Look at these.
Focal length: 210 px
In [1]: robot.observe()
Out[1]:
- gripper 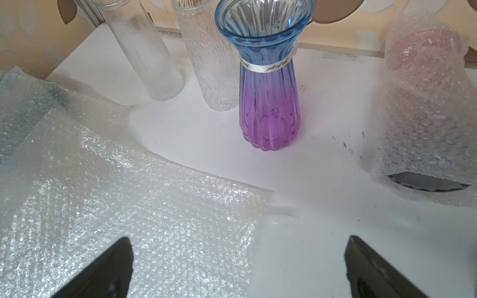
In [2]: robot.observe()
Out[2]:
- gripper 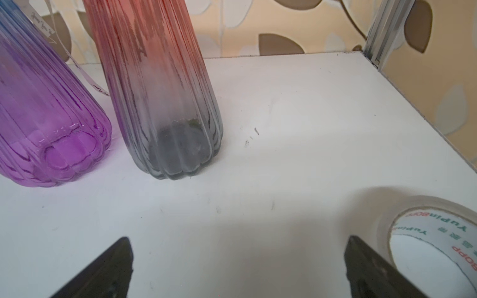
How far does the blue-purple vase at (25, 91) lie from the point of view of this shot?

0.17 m.

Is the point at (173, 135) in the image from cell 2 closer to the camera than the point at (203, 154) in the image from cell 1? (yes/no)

Yes.

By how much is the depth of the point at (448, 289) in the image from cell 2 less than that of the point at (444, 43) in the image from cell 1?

0.14 m.

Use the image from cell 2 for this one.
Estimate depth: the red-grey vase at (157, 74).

0.16 m.

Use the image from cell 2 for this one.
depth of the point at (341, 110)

0.30 m.

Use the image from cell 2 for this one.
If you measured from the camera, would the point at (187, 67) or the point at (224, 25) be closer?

The point at (187, 67).

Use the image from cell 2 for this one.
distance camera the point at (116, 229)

0.20 m.

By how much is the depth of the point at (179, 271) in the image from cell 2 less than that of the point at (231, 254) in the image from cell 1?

0.14 m.

